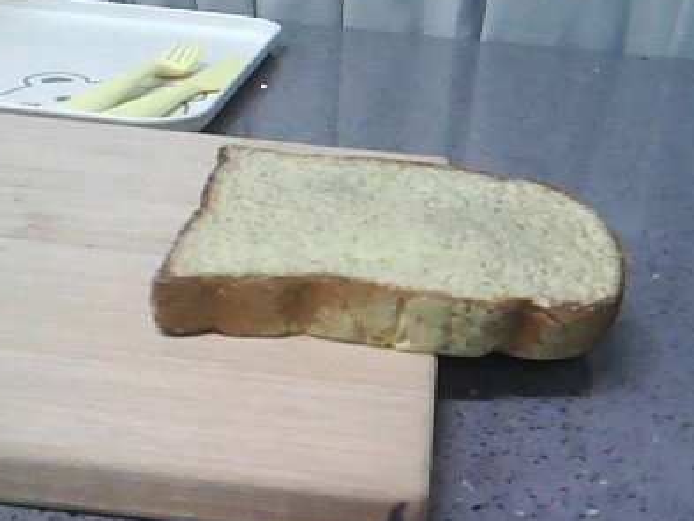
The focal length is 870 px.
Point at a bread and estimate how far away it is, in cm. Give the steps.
Pixel: (408, 256)
Opposite edges: (177, 237), (623, 271)
Span in the image = sqrt((623 - 177)^2 + (271 - 237)^2) = 447 px
Real span ≈ 14.1 cm
Depth = focal length * real span / span in the image = 870 * 14.1 / 447 = 27.4 cm
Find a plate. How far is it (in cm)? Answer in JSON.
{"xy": [4, 50], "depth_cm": 55.6}
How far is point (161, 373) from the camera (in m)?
0.235
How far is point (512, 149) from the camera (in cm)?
47.9
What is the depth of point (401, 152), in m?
0.457
